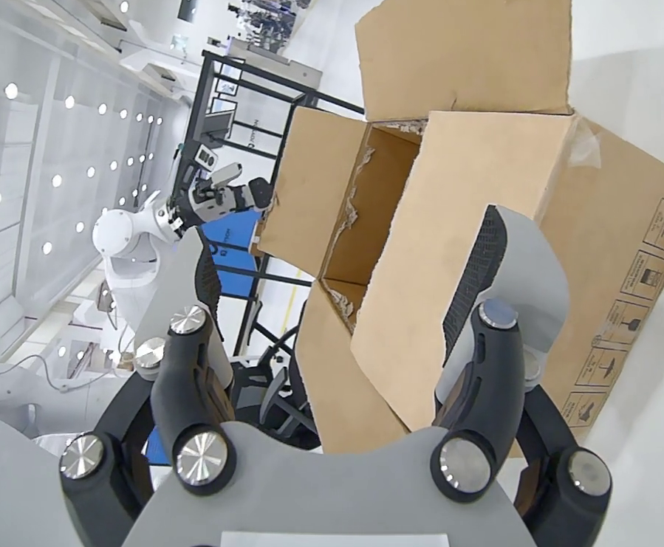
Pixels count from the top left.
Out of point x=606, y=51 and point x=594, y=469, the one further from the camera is point x=606, y=51.
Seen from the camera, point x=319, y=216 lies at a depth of 51 centimeters.
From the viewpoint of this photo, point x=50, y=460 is 47 centimeters away.
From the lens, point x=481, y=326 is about 8 centimeters away.
